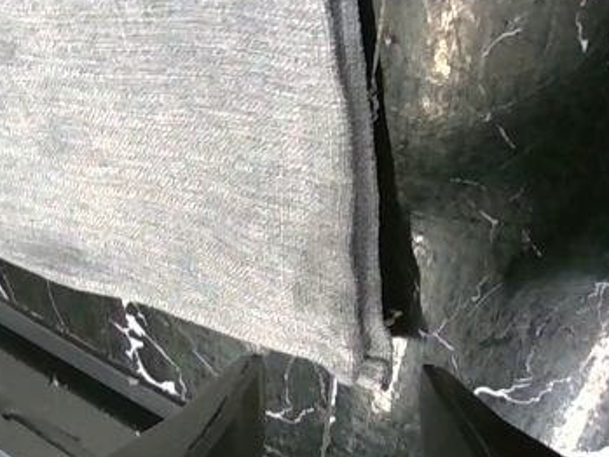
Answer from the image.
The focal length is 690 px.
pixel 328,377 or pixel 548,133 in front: pixel 548,133
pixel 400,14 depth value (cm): 13
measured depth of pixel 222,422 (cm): 10
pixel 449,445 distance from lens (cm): 10
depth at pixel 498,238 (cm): 14
